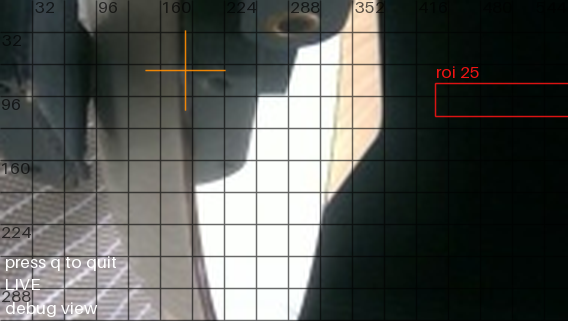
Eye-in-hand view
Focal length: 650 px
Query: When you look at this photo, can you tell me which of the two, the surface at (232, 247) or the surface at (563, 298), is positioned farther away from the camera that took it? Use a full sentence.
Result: Looking at the surface at (232, 247) and the surface at (563, 298), the one further back is the surface at (563, 298).
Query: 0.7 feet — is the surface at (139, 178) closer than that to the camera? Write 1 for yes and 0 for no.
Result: 1
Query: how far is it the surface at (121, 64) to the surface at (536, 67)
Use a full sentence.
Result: The surface at (536, 67) lies at a distance from the surface at (121, 64) of about 4.2 feet.
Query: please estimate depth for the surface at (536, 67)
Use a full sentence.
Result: The photo places the surface at (536, 67) at a depth of 4.1 feet.
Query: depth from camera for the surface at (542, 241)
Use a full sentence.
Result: The surface at (542, 241) is at a depth of 4.4 feet.
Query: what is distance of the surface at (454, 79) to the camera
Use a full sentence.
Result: From the viewpoint of this photo, the surface at (454, 79) is 4.4 feet away.
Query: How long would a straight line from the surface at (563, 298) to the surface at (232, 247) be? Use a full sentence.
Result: The distance from the surface at (563, 298) to the surface at (232, 247) is 4.3 feet.
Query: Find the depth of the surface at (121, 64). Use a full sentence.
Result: The range from the camera to the surface at (121, 64) is 0.3 feet.
